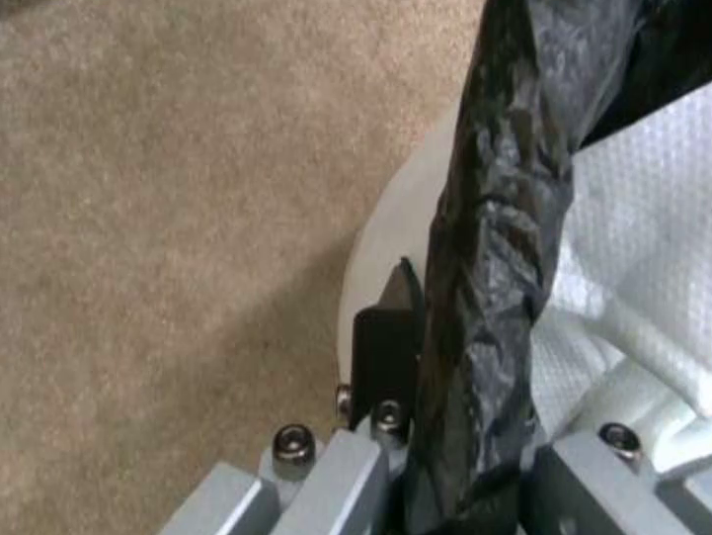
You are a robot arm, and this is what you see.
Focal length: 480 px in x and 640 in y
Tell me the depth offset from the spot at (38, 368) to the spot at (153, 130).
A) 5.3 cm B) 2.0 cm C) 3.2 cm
A
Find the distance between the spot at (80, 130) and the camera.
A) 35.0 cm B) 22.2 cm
A
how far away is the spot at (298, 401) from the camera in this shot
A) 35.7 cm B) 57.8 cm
A
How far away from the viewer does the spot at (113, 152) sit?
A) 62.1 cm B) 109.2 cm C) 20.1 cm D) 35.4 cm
D
